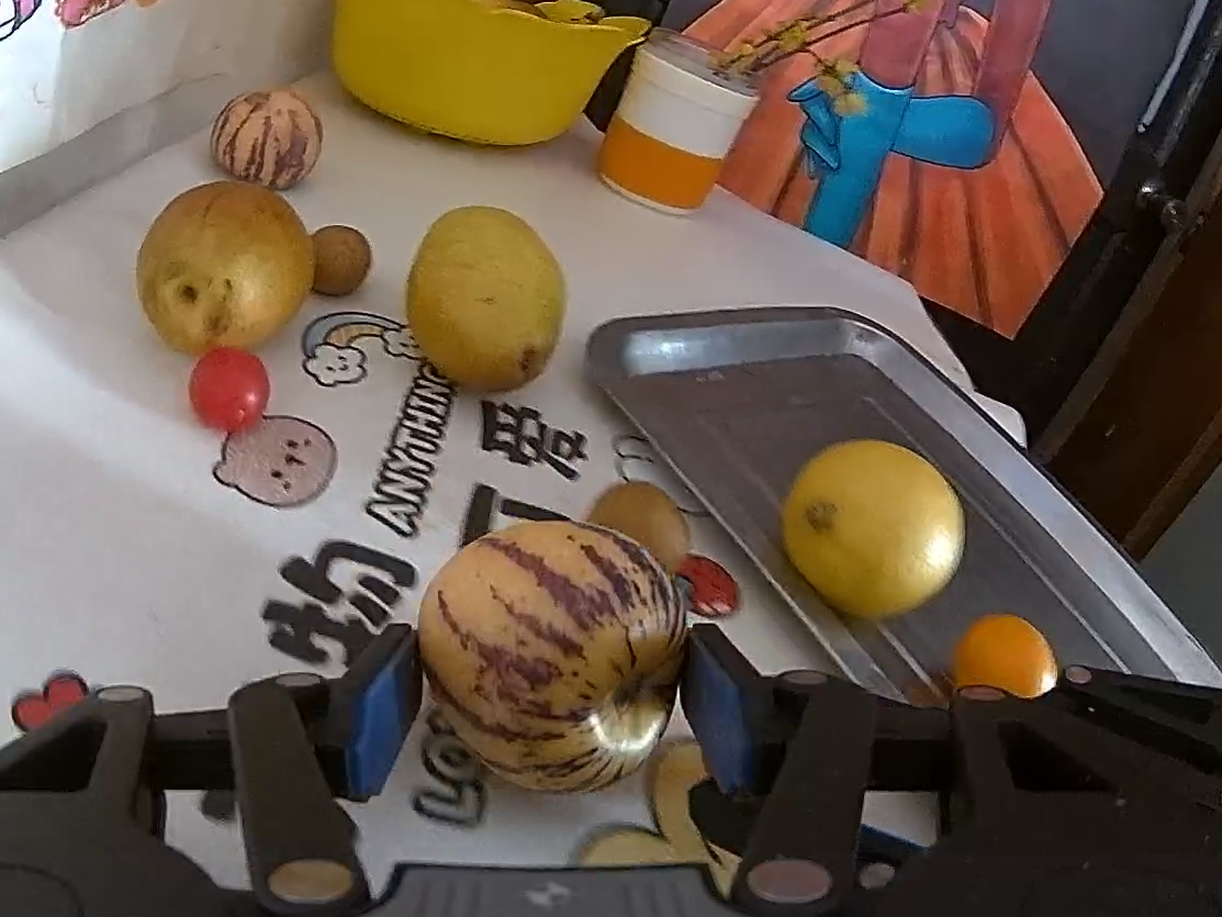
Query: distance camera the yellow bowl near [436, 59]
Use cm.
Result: roughly 40.6 centimeters
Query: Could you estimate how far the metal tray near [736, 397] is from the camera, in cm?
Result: roughly 32.8 centimeters
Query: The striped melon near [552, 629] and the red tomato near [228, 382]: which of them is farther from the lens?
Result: the red tomato
